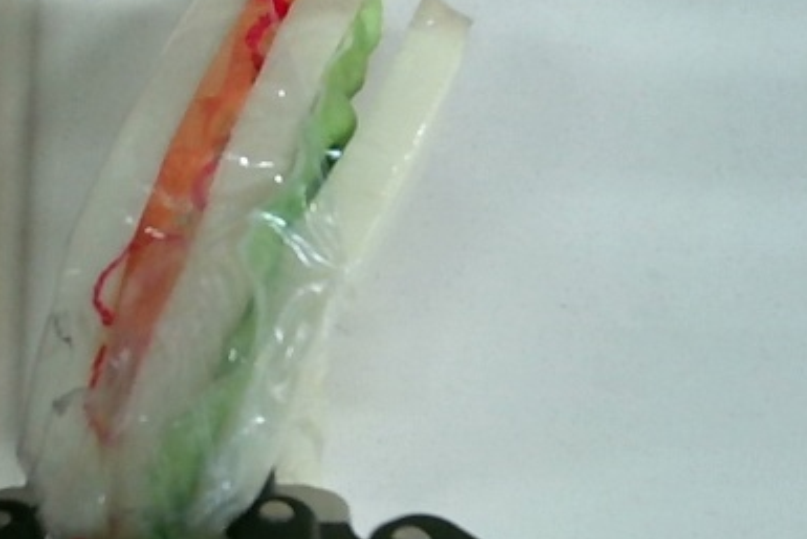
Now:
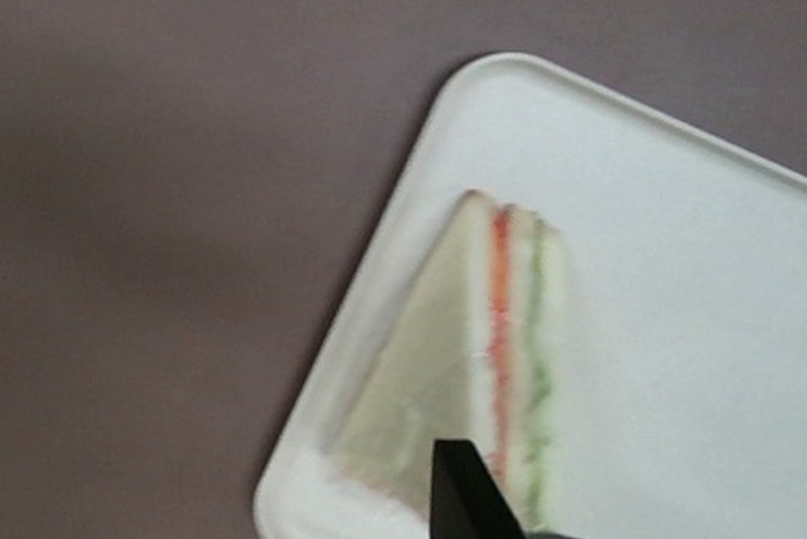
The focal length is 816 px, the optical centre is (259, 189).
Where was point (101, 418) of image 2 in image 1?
out of view
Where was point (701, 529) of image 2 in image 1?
[671, 399]
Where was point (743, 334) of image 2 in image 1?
[659, 81]
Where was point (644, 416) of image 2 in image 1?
[539, 262]
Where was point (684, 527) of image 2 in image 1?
[646, 405]
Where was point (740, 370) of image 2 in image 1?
[671, 140]
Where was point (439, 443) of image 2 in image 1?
on the gripper
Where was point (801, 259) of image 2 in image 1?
out of view
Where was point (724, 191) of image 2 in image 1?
out of view
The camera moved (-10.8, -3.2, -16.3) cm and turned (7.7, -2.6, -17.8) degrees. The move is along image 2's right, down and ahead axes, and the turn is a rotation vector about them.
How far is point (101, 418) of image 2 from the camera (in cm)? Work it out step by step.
Same point in image 1: out of view, so can't triangulate
Estimated depth ≈ 39.8 cm
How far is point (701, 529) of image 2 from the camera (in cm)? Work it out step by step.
Same point in image 1: (671, 399)
Lens distortion: small
Corrected for the turn = (671, 399) rotated by (-7.7, 2.6, 17.8) degrees = (634, 660)
Parallax in y = 660 − 529 = 131 px
Pixels from centre = 660 − 189 = 471 px
Depth = (focal length × move down − pixels from centre × move ahead) ÷ parallax = (816 × (-3.2) − 471 × (-16.3)) ÷ 131 = (-2611.2 − (-7677.3)) ÷ 131 = 5066.1 ÷ 131 = 38.7 cm
